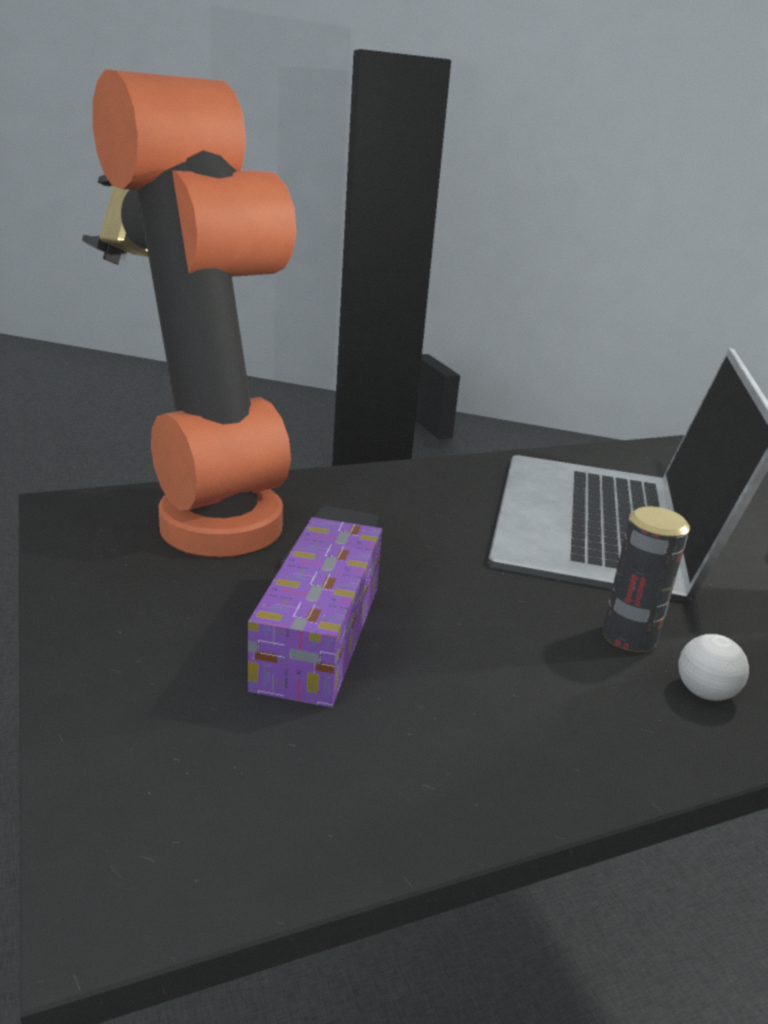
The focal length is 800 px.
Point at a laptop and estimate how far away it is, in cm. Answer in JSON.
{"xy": [596, 503], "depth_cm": 103.1}
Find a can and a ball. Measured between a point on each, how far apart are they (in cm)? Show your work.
Can: pixel (644, 578), depth ≈ 72.6 cm
Ball: pixel (713, 667), depth ≈ 67.9 cm
Gap in the image plane ≈ 8.4 cm
Depth gap = 72.6 - 67.9 = 4.7 cm
Distance = sqrt(gap in the image plane^2 + depth gap^2) = sqrt(8.4^2 + 4.7^2) = 9.6 cm
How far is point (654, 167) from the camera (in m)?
2.895
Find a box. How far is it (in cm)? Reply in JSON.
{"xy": [314, 613], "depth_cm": 65.5}
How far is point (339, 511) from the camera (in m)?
0.965
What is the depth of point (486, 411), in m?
3.460
